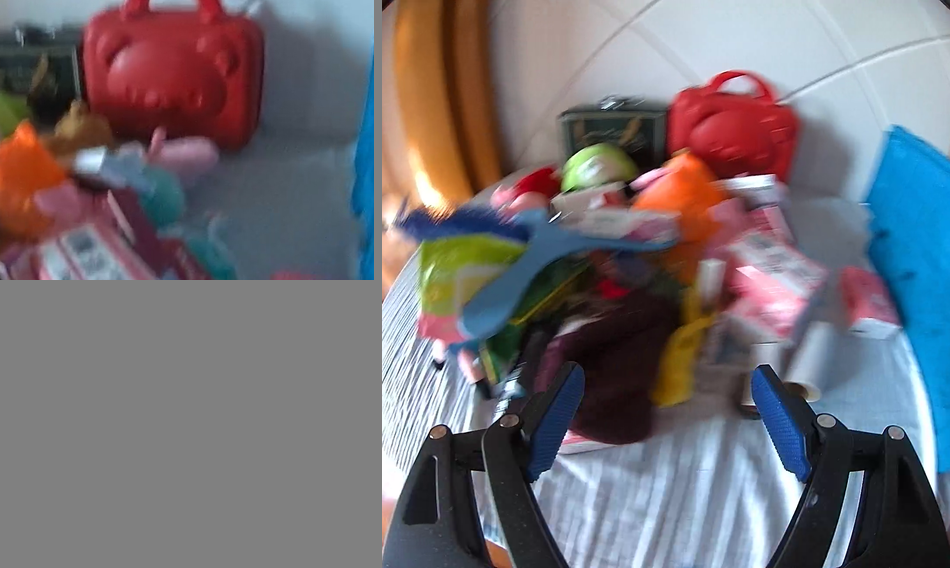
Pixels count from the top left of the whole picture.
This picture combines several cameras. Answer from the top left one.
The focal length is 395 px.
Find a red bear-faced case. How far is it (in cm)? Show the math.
Location: (173, 71)
Edge pixels: (81, 46), (264, 68)
Apparent size = sqrt((264 - 81)**2 + (68 - 46)**2) = 184 px
Physical size ~ 29.1 cm
Depth = focal length * physical size / apparent size = 395 * 29.1 / 184 = 62.5 cm
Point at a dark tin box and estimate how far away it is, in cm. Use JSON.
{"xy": [23, 65], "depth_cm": 69.9}
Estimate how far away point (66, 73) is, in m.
0.684
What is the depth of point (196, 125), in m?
0.605
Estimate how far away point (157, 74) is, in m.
0.579
